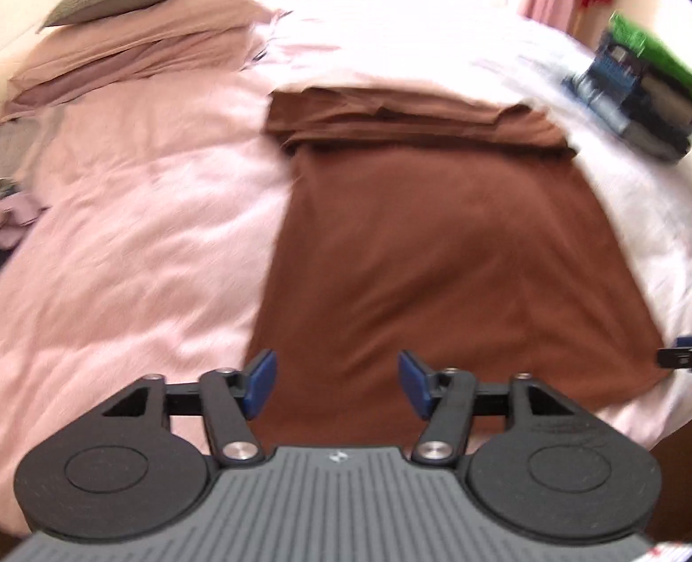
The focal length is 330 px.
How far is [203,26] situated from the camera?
1.451 ft

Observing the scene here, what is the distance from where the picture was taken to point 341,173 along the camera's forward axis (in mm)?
352

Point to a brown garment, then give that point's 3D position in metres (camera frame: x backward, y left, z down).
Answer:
(441, 260), at (-0.282, -0.085, -0.018)

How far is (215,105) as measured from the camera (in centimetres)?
42.7

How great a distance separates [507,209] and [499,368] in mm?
178

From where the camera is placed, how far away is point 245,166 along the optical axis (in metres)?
0.36

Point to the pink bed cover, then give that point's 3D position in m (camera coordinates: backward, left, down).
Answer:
(139, 242), at (-0.266, 0.196, -0.036)

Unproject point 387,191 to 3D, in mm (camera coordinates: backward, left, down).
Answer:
(-334, -44, -94)

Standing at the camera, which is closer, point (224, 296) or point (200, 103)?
point (224, 296)

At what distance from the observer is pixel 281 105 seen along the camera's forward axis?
41.3cm

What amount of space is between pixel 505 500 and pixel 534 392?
4.9 centimetres

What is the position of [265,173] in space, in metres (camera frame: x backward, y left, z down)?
(-0.355, 0.092, -0.123)

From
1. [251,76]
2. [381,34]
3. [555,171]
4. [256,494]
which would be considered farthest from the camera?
[381,34]

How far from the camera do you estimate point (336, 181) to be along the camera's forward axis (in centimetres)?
34.4

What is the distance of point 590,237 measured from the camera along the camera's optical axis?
0.32 meters

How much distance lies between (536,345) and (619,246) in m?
0.24

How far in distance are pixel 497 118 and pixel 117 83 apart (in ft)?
2.45

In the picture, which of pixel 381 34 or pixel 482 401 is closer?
pixel 482 401

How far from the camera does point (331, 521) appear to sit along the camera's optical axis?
43mm
